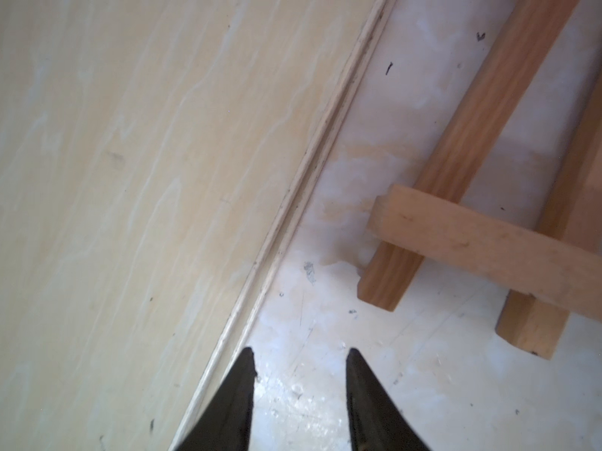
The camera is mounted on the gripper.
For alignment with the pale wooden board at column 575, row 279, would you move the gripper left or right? right
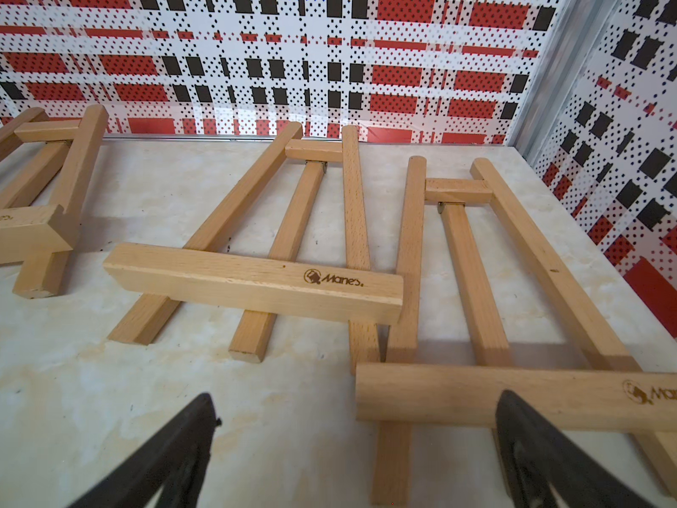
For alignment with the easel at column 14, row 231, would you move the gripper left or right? left
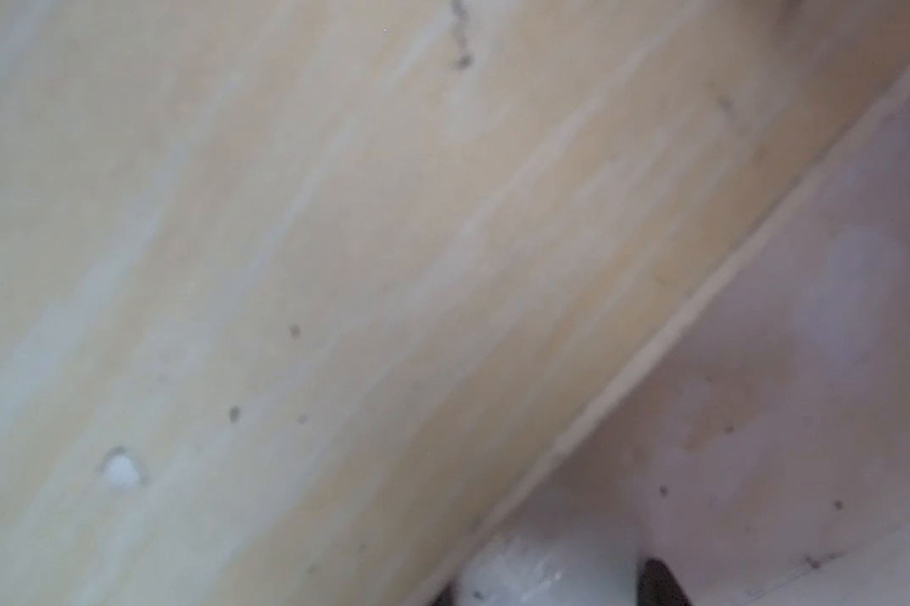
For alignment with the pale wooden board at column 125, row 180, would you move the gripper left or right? left
